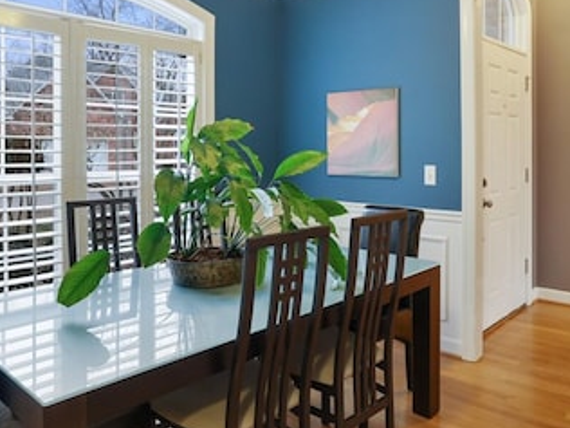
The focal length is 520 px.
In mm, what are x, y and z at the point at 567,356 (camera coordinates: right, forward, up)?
(1827, 3283, -906)

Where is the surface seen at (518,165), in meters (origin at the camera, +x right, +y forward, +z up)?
(1.91, 4.01, 0.40)

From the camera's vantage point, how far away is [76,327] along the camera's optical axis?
6.18 ft

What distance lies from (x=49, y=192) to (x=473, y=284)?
264 centimetres

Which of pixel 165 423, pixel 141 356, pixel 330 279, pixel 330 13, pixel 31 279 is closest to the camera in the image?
pixel 141 356

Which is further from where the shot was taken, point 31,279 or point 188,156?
point 31,279

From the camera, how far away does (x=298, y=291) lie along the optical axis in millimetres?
1787

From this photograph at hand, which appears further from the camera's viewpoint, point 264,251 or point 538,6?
point 538,6

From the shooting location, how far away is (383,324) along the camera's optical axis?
2471mm

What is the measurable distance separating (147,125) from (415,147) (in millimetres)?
1866

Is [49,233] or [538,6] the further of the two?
[538,6]

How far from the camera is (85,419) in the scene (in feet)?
4.83

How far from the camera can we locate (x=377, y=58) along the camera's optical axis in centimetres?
368

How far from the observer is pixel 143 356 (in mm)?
1631

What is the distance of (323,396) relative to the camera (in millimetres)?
2320

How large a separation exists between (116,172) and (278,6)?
2013 mm

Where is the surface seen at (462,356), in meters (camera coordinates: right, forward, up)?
(1.16, 3.37, -0.91)

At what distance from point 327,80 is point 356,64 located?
12.2 inches

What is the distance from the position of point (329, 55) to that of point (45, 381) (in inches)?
126

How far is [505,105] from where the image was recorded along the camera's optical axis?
3720mm

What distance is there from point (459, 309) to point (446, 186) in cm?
81

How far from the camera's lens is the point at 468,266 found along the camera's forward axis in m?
3.29

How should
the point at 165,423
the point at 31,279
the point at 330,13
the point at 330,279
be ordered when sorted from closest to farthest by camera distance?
the point at 165,423 < the point at 330,279 < the point at 31,279 < the point at 330,13
